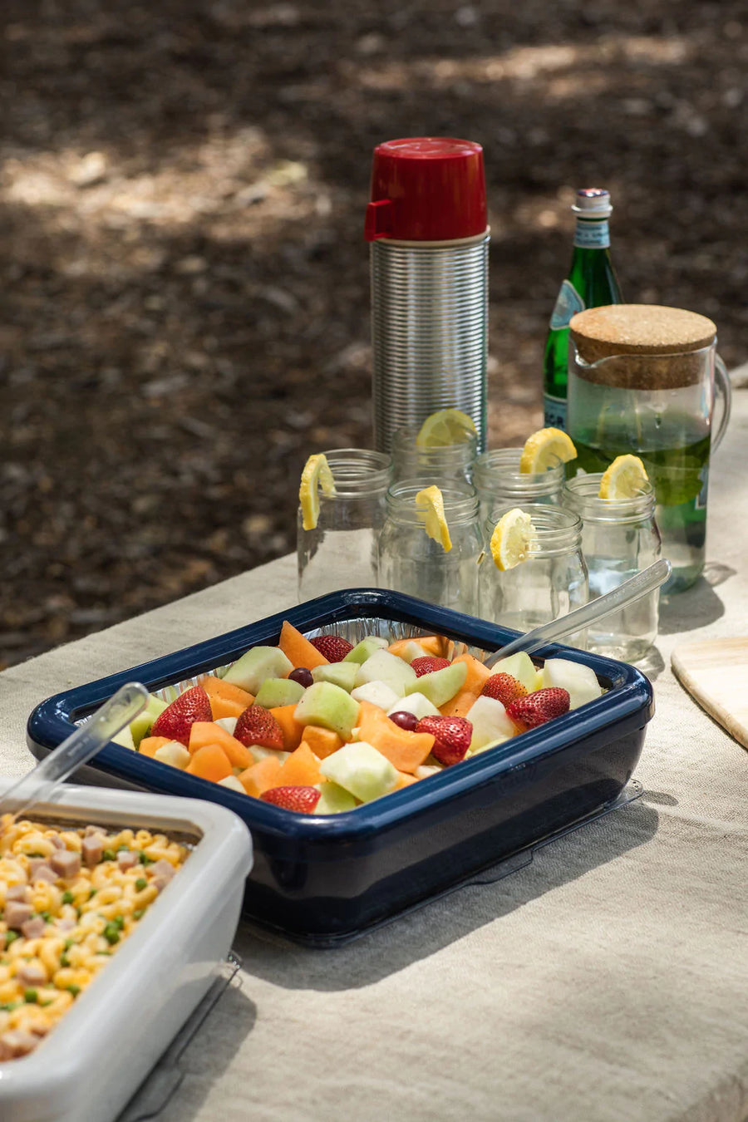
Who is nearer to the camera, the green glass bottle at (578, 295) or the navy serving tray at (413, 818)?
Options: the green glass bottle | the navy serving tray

the navy serving tray

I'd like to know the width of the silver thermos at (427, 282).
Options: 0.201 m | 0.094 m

0.094 m

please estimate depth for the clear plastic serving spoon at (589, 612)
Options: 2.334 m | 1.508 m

1.508 m

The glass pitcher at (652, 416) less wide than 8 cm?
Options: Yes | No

No

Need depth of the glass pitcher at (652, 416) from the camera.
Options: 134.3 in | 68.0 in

68.0 in

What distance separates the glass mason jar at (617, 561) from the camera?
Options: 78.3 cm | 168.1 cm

168.1 cm

